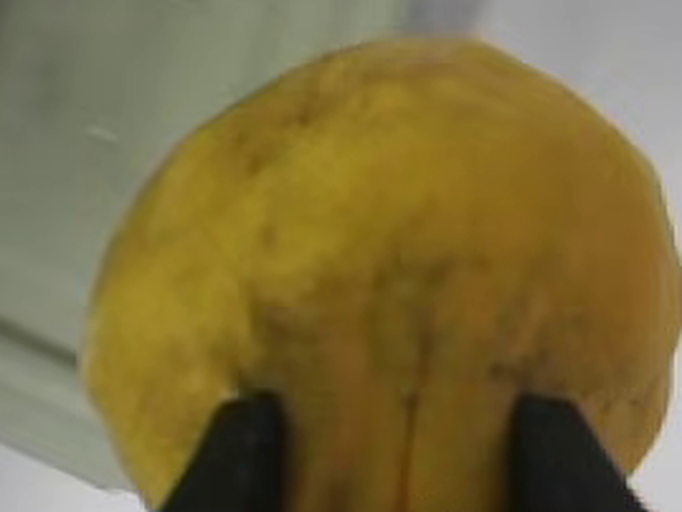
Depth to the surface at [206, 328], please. 12.2cm.
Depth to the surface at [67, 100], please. 32.0cm.
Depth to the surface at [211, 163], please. 13.5cm.
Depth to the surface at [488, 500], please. 10.3cm.
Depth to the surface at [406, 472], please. 10.3cm.
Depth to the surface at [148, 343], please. 12.9cm.
